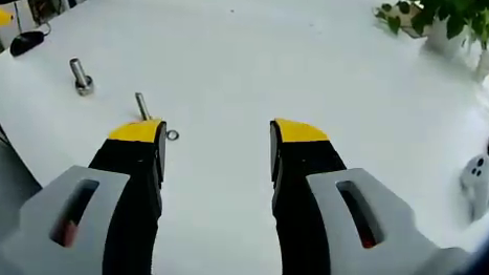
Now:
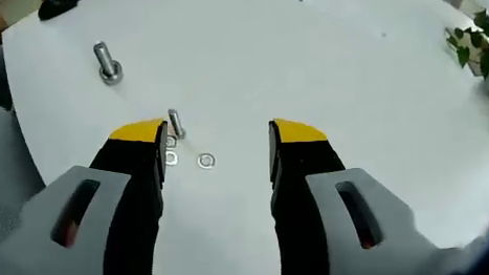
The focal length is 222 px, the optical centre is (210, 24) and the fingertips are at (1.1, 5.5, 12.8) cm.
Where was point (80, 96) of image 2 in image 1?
[61, 108]
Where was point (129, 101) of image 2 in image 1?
[105, 107]
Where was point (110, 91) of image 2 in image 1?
[85, 101]
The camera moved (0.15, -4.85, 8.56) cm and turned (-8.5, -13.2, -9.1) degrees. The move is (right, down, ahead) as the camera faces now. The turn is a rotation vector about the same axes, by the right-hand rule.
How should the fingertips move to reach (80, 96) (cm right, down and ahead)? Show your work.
Same point in image 1: (61, 108)
Lens distortion: large, but it mostly cancels out here
Without the rotation = (61, 108) rotated by (8.5, 13.2, 9.1) degrees = (123, 48)
Parallax in y = 48 - 96 = -48 px
Pixels from centre = 48 - 24 = 24 px
Depth = (focal length * move down - pixels from centre * move ahead) / parallax = (222 * (-4.85) - 24 * 8.56) / (-48) = (-1076.7 - 205.44) / (-48) = -1282.14 / (-48) = 26.7 cm
Right of the camera ≈ -18.8 cm
Down from the camera ≈ 10.4 cm
Offset = (right, down, depth) - fingertips = (-18.8, 10.4, 26.7) - (1.1, 5.5, 12.8) = (-19.9, 4.9, 13.9) cm
Between the fingers? no
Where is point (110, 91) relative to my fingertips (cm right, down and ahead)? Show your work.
Same point in image 1: (85, 101)
Lens distortion: large, but it mostly cancels out here
Without the rotation = (85, 101) rotated by (8.5, 13.2, 9.1) degrees = (142, 46)
Parallax in y = 46 - 91 = -45 px
Pixels from centre = 46 - 24 = 22 px
Depth = (focal length * move down - pixels from centre * move ahead) / parallax = (222 * (-4.85) - 22 * 8.56) / (-45) = (-1076.7 - 188.32) / (-45) = -1265.02 / (-45) = 28.1 cm
Right of the camera ≈ -14.1 cm
Down from the camera ≈ 9.6 cm
Offset = (right, down, depth) - fingertips = (-14.1, 9.6, 28.1) - (1.1, 5.5, 12.8) = (-15.2, 4.1, 15.3) cm
Between the fingers? no
